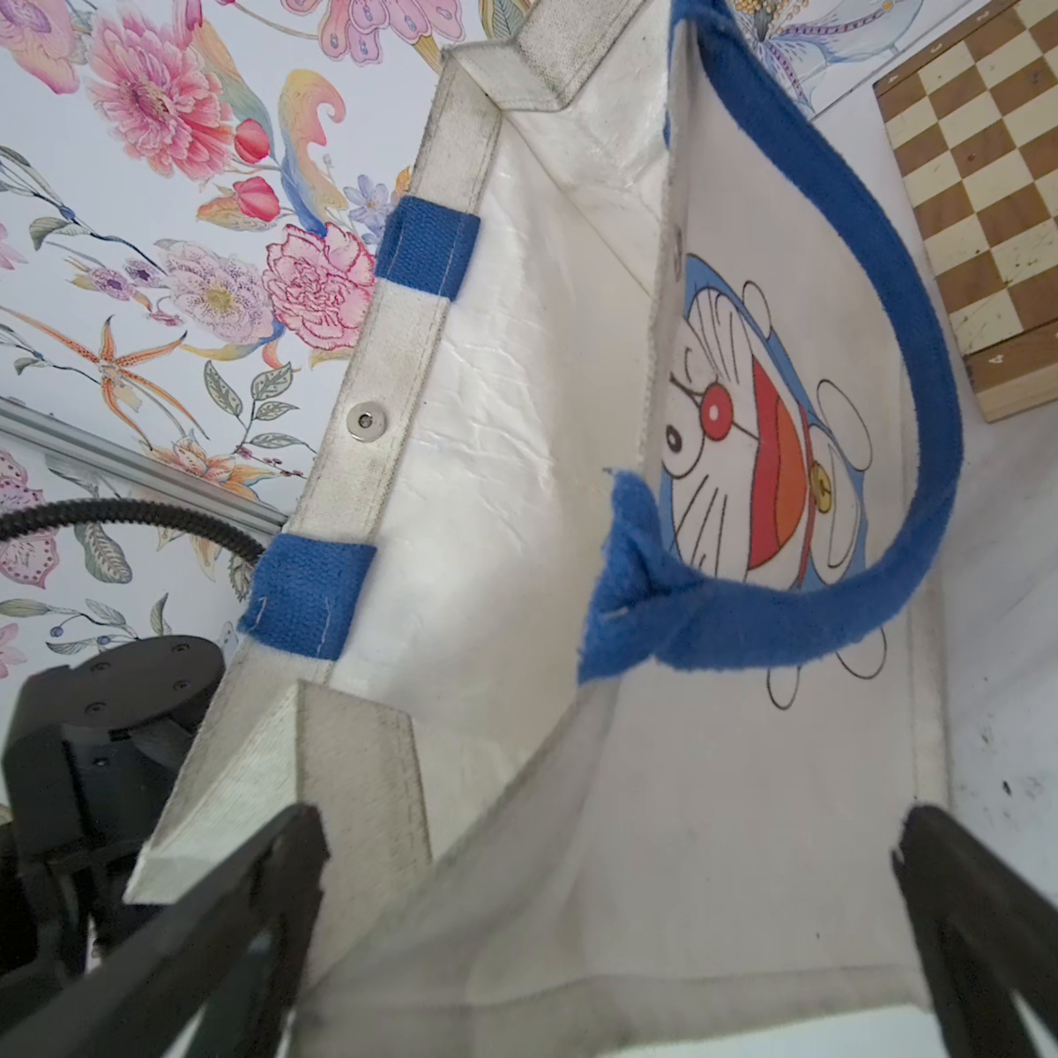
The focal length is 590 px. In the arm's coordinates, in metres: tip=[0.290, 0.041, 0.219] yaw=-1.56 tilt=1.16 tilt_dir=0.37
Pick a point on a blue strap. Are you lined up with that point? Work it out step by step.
Blue strap: pixel (920, 368)
Spot straight below the gripper: (951, 890)
Offset right in the image ≈ 0.056 m (measured parallel to the ground, though from here the point appears left of the landing spot)
Offset up in the image ≈ 0.141 m
Image right, in the arm's axes = (cos(yaw), sin(yaw)) = (cos(-1.56), sin(-1.56)) = (0.011, -1.000)
Image up, in the arm's axes = (-sin(yaw), cos(yaw)) = (1.000, 0.011)
Move = offset right × image right + offset up × image up = 0.056 × (0.011, -1.000) + 0.141 × (1.000, 0.011) = (0.142, -0.054) m
Target = tip + move = (0.290, 0.041) + (0.142, -0.054) = (0.432, -0.013) m
Length of the move = √(0.142² + (-0.054)²) = 0.152 m
Lined up (within 0.02 m)? 0.152 ≥ 0.02, so no
